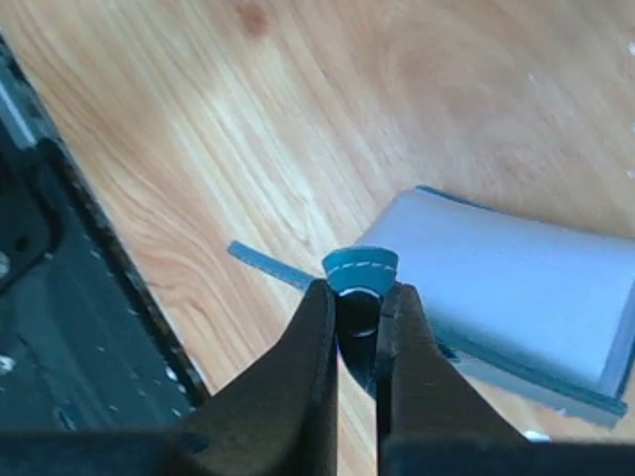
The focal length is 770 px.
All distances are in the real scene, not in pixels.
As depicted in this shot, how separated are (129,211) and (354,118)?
0.395 ft

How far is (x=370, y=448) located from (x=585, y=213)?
24.0 cm

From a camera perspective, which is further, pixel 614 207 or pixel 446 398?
pixel 614 207

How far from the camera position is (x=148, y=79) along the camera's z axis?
0.363m

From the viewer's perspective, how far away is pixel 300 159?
33.6 centimetres

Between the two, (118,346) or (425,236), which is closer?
(425,236)

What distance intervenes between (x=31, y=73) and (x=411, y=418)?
0.356m

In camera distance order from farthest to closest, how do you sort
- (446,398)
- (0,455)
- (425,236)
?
(425,236), (446,398), (0,455)

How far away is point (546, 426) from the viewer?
30.3cm

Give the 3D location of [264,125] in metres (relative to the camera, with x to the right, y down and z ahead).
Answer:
(-0.022, -0.050, 0.341)

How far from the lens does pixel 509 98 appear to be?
0.298m

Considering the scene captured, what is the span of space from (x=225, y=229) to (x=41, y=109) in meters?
0.117

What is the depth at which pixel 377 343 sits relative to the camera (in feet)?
0.360

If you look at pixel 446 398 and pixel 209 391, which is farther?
pixel 209 391

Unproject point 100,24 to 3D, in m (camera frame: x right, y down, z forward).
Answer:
(-0.102, -0.102, 0.372)

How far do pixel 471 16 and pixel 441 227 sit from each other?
0.295 ft

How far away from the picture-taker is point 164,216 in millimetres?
365

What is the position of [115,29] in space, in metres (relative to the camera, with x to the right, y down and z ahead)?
(-0.094, -0.098, 0.368)

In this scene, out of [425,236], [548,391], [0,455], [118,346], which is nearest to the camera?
[0,455]

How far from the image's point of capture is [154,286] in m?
0.370

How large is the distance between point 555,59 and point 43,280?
0.866 feet

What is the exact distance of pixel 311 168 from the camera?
334mm

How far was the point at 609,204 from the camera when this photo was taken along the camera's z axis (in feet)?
0.936
